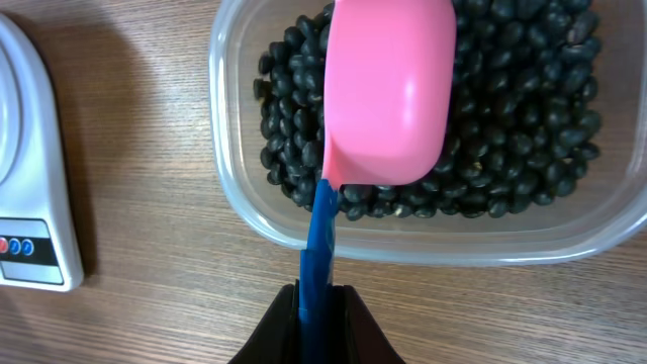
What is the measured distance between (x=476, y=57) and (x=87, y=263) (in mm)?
311

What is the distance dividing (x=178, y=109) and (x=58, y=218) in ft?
0.411

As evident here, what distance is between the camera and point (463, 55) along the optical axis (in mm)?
139

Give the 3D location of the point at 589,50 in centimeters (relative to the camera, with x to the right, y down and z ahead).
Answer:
(9.9, -4.8, 11.9)

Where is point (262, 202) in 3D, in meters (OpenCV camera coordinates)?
(-0.025, 0.009, 0.141)

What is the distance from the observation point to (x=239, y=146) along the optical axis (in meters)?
0.141

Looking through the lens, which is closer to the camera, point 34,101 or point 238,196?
point 238,196

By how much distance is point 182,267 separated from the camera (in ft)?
0.792

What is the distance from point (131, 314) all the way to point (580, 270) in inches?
12.19

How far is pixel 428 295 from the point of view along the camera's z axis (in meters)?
0.197

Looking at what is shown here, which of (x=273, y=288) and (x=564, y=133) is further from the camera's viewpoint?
(x=273, y=288)

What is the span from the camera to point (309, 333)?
74mm

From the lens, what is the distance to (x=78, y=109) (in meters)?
0.246

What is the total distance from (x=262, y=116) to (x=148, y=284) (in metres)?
0.183

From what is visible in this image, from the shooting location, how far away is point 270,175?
15.0 cm

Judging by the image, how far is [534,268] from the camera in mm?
180

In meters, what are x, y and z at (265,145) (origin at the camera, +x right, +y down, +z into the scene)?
(-0.026, -0.017, 0.153)

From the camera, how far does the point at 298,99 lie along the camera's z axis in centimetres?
14.4

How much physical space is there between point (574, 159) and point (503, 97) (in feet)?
0.118

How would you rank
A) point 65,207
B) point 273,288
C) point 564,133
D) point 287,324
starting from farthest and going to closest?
point 65,207 > point 273,288 > point 564,133 > point 287,324

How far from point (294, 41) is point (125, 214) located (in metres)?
0.192

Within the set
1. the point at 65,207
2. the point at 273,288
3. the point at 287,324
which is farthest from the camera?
the point at 65,207

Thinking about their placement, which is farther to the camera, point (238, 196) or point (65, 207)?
point (65, 207)
